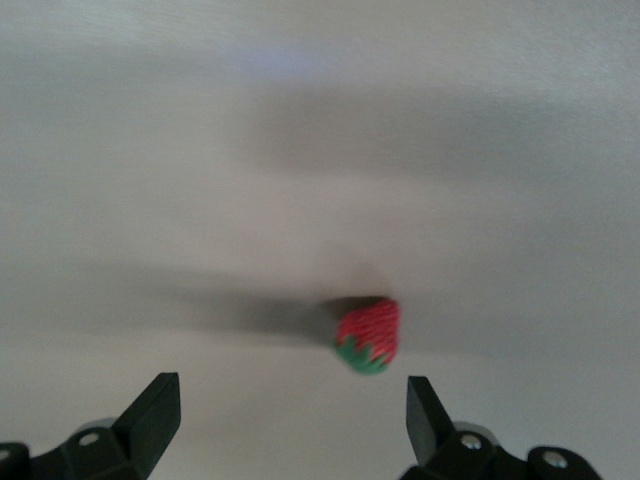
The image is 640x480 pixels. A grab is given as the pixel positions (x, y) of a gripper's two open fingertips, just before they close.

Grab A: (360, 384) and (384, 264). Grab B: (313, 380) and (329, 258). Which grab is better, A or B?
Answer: A

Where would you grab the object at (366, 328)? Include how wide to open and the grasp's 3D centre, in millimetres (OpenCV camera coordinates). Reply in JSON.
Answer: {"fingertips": [[314, 337], [419, 318]], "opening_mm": 56, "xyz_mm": [23, 45, 200]}

